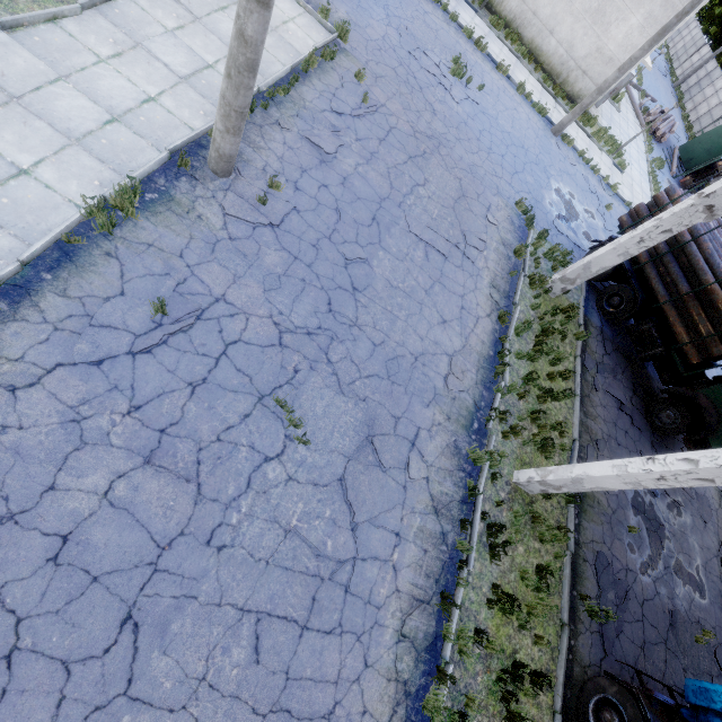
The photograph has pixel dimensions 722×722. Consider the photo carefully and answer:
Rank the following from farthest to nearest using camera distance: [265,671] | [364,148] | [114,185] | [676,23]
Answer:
[676,23]
[364,148]
[114,185]
[265,671]

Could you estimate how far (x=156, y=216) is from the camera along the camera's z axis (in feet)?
21.2

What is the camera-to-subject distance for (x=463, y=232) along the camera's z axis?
36.3 ft

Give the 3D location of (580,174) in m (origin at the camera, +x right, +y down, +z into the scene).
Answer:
(10.87, -9.25, 17.89)

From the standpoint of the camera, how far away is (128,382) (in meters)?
5.38

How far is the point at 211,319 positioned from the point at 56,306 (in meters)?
2.10

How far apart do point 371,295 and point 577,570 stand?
8.16 m

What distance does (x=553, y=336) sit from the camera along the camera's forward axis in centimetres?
1160

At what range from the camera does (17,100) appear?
5.97 metres

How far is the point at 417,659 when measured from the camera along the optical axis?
19.9 ft

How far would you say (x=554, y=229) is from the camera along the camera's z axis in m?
14.3

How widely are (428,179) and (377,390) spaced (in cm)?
737

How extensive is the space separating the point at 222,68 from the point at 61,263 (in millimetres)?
6311

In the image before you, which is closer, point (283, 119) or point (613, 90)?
point (283, 119)

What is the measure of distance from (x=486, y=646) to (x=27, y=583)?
7.24 metres

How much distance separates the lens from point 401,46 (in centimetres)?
1320

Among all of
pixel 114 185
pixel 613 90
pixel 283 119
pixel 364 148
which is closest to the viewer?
pixel 114 185

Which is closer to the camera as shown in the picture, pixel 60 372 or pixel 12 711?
pixel 12 711

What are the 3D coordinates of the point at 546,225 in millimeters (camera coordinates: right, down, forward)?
(7253, -5313, 14109)

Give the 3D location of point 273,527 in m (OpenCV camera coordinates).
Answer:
(-1.38, 2.62, 5.69)

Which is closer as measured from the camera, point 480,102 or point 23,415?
point 23,415

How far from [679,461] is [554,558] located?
389 centimetres

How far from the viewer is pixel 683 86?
4506 centimetres
